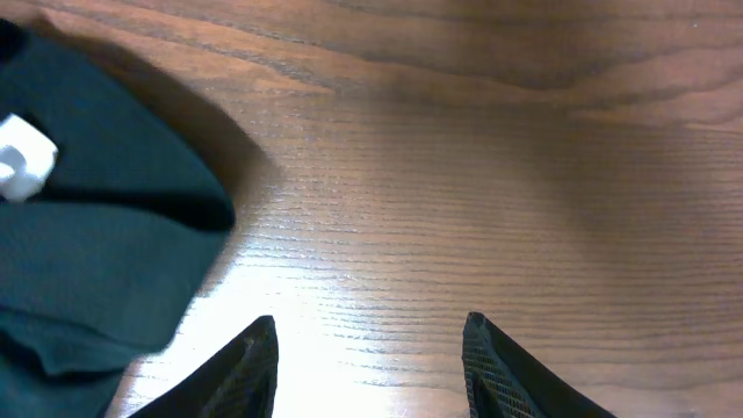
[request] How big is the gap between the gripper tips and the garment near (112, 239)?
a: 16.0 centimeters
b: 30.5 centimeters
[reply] a: 16.0 centimeters
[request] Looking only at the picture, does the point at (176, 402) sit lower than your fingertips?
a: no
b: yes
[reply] b: yes
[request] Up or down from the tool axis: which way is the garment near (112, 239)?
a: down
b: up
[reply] a: down
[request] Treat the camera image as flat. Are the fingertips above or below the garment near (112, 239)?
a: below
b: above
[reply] a: below
